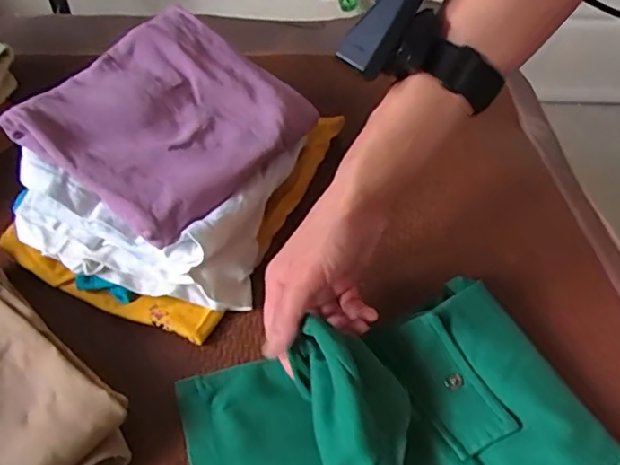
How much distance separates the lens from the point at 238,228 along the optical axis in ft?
1.362

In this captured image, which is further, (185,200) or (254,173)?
(254,173)

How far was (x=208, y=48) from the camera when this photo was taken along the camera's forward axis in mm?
483

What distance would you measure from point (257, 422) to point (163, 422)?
0.069 metres

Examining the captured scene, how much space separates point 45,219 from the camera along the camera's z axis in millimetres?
413

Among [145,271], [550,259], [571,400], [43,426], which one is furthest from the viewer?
[550,259]

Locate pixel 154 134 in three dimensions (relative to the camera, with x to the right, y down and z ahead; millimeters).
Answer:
(-115, -73, 411)

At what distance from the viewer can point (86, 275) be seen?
0.424m

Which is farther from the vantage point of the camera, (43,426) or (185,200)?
(185,200)

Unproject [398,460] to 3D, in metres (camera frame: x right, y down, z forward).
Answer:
(0.053, 0.137, 0.337)

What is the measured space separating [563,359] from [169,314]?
0.984 ft

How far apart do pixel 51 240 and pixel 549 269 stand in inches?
15.87

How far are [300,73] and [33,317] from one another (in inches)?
16.98

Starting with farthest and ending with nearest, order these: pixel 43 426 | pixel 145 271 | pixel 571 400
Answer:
1. pixel 145 271
2. pixel 571 400
3. pixel 43 426

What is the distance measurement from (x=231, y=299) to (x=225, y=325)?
0.022 metres

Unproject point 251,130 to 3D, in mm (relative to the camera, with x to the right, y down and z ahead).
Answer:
(-47, -82, 450)

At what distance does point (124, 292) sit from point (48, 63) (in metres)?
0.337

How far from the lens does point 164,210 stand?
14.97 inches

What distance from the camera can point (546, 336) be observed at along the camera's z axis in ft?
1.414

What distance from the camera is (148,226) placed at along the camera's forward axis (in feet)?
1.209

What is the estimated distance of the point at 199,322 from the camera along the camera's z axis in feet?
1.382

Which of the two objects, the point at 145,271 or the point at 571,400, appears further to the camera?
the point at 145,271

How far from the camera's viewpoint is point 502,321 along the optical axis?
0.411m
